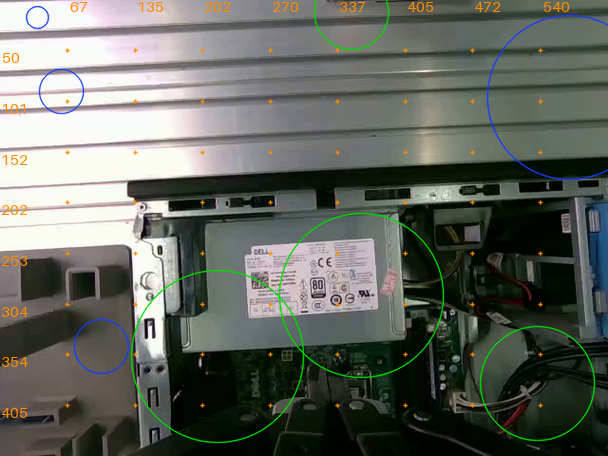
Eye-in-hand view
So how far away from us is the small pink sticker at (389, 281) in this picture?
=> 22.5 centimetres.
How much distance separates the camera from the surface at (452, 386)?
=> 35.6 centimetres.
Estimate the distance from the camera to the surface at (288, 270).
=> 22.4 centimetres.
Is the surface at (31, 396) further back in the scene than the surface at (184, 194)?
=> Yep.
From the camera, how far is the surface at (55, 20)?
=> 38.1 centimetres.
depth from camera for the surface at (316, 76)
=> 38.4 centimetres.
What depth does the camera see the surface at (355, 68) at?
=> 38.5 centimetres.
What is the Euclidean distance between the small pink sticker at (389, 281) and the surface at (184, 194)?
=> 12.9 centimetres.
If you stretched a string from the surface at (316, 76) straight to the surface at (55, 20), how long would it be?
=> 27.4 centimetres.
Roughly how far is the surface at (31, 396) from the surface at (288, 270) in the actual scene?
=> 32.3 centimetres.
